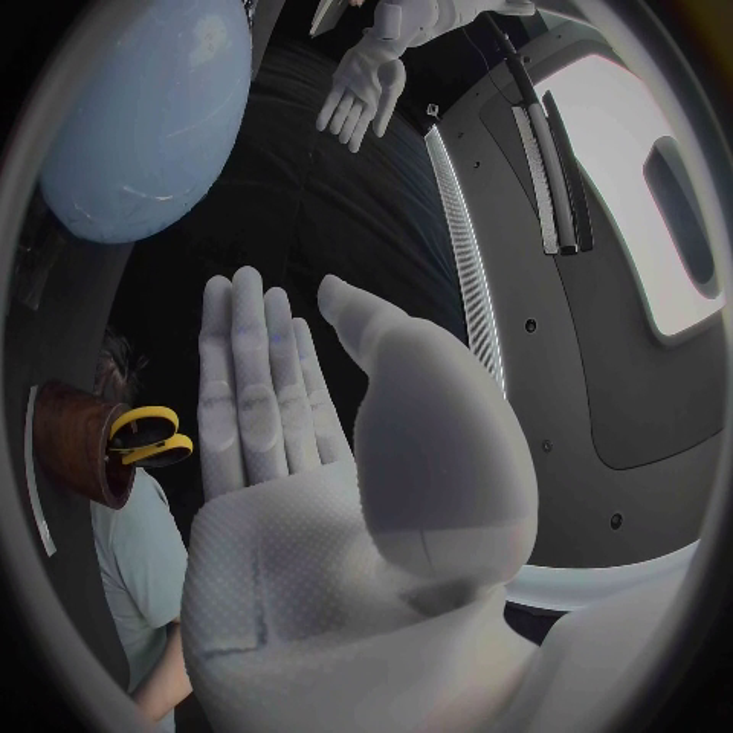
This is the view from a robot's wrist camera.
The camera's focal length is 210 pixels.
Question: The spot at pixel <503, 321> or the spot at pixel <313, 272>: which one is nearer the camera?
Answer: the spot at pixel <313, 272>

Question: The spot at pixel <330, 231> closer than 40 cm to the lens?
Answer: no

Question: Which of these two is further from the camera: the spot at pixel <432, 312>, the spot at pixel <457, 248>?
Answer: the spot at pixel <457, 248>

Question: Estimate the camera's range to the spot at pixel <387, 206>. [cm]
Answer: 115.7 cm

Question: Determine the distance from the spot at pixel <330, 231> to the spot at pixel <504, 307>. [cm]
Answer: 121.4 cm

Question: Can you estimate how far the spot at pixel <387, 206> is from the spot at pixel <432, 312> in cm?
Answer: 61.7 cm

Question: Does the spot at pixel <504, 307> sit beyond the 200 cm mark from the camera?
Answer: no

